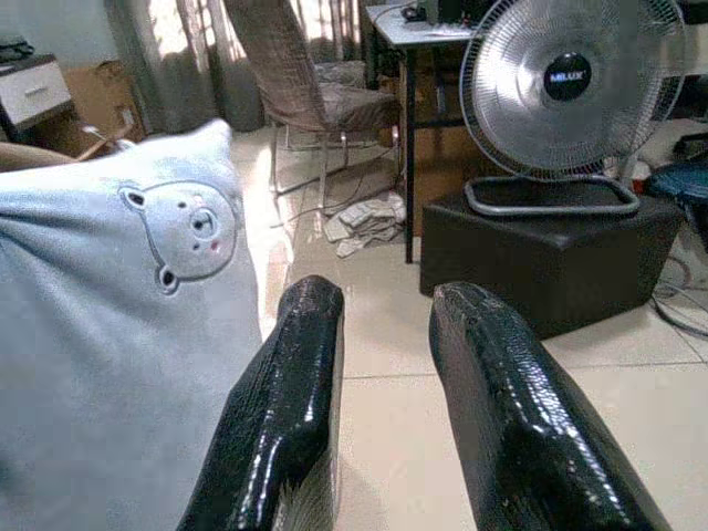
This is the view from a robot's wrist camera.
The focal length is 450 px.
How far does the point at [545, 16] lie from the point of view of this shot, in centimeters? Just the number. 93.2
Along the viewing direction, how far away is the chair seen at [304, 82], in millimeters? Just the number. 1481
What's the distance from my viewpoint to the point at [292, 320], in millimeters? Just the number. 76
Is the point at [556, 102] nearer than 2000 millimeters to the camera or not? Yep.
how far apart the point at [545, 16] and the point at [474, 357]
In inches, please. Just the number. 42.5
